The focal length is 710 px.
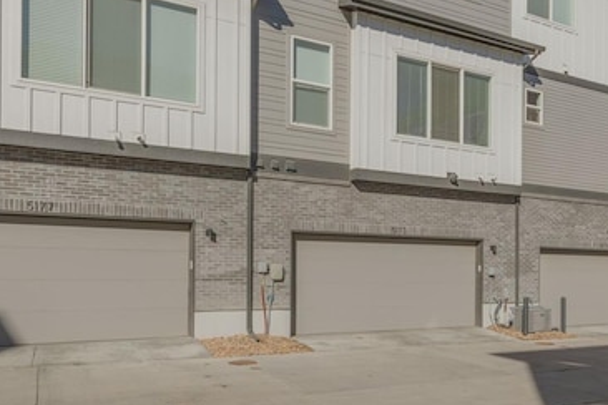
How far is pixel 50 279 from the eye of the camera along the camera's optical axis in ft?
40.5

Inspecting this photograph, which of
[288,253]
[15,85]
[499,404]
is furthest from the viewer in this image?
[288,253]

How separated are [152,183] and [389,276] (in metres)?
5.80

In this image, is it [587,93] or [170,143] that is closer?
[170,143]

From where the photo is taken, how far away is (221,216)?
13836 mm

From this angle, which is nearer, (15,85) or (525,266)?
(15,85)

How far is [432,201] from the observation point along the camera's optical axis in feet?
54.0

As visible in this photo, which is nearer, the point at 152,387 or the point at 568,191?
the point at 152,387

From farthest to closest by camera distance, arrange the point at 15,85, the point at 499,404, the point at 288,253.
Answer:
the point at 288,253 → the point at 15,85 → the point at 499,404

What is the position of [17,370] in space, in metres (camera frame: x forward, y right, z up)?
(10.85, -4.00, -2.36)

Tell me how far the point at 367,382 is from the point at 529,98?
10.7 m

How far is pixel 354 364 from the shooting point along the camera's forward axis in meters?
12.3

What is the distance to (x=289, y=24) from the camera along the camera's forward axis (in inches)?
579

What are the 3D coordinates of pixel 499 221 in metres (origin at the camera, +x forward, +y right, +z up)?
(17.59, 4.91, -0.49)

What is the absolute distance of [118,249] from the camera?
12967mm

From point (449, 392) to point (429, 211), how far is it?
686 centimetres

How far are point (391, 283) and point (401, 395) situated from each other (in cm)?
634

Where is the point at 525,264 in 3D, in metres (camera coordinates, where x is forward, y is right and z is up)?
(17.97, 5.71, -1.62)

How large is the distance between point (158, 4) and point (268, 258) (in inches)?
205

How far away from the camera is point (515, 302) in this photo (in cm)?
1778

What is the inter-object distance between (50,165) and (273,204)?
4.20m

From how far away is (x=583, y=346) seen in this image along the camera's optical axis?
15576 mm

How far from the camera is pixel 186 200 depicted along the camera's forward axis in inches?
530
